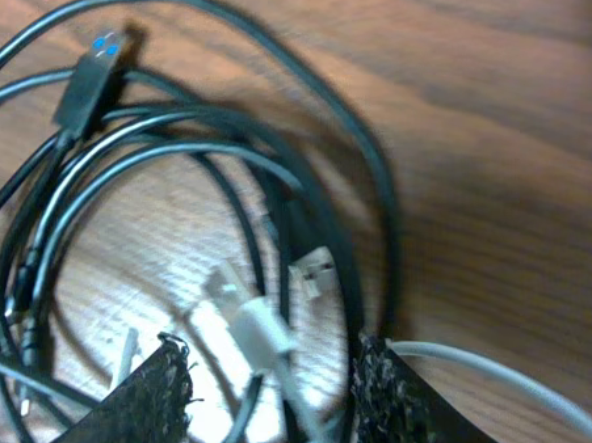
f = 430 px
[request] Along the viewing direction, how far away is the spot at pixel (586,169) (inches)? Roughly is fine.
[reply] 5 in
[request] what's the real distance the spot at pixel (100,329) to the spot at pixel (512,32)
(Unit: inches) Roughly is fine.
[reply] 7 in
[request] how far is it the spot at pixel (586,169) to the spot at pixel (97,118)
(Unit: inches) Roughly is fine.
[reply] 6 in
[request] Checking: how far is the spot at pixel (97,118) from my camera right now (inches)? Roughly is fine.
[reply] 6 in
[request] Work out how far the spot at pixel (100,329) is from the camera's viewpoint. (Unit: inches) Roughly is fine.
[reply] 6 in
